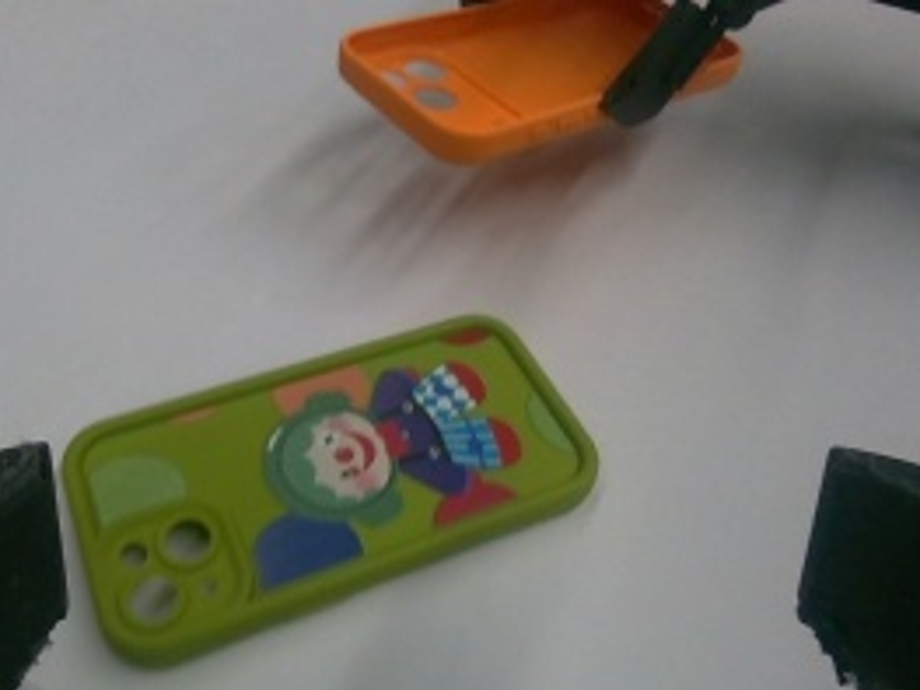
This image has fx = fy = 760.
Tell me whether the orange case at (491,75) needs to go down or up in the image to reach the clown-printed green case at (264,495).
down
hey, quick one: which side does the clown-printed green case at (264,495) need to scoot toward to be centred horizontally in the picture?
right
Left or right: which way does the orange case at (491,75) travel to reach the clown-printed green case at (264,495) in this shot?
left
